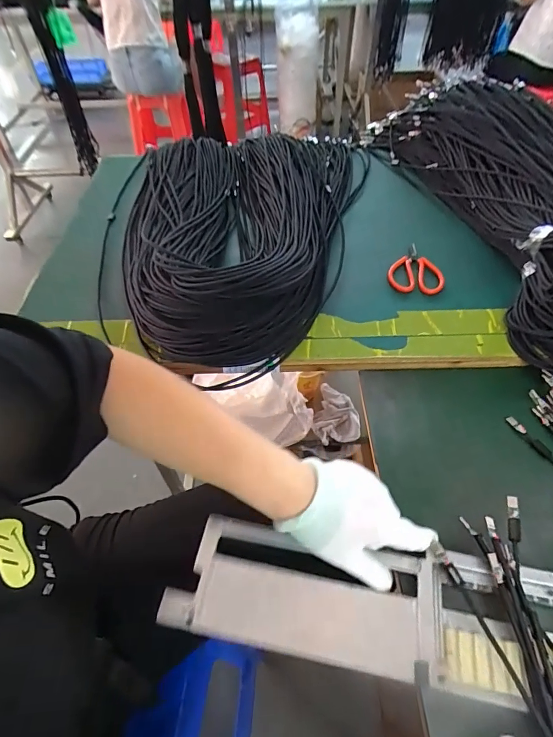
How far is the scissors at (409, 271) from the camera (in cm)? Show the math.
Edges: (398, 259), (435, 295)
Actual size parallel to the image plane ≈ 7.7 cm
Size in pixels = sqrt((435 - 398)^2 + (295 - 259)^2) = 52 px
Focal length ≈ 410 px
Distance = focal length * actual size / size in pixels = 410 * 7.7 / 52 = 60.7 cm
